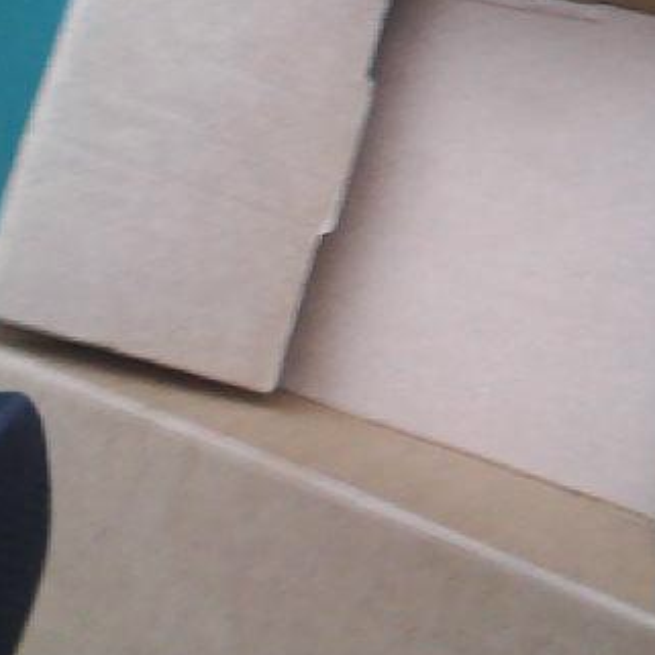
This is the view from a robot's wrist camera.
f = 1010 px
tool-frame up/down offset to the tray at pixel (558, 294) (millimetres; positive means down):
+89
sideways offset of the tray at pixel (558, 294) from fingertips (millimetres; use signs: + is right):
+75
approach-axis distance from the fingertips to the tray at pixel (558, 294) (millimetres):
232
